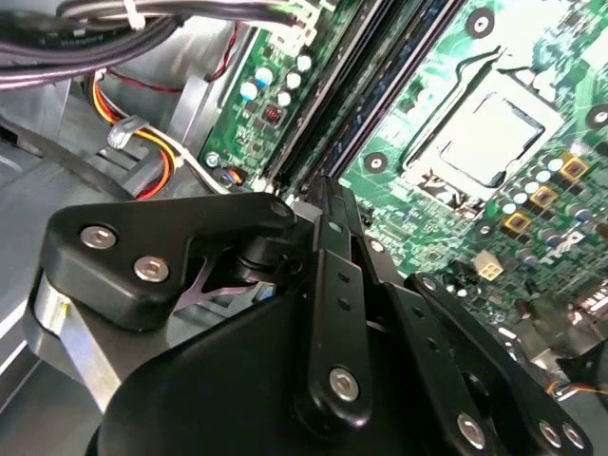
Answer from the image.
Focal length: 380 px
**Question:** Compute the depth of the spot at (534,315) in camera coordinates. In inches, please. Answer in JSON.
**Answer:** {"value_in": 9.1}

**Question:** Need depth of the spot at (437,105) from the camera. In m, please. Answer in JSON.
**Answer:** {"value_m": 0.177}

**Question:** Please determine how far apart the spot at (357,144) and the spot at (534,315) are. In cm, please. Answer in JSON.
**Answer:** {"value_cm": 15.8}

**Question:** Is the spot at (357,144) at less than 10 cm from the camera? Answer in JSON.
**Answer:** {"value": false}

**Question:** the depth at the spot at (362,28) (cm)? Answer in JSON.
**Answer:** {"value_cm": 15.3}

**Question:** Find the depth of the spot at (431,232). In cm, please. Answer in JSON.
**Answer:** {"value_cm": 21.5}

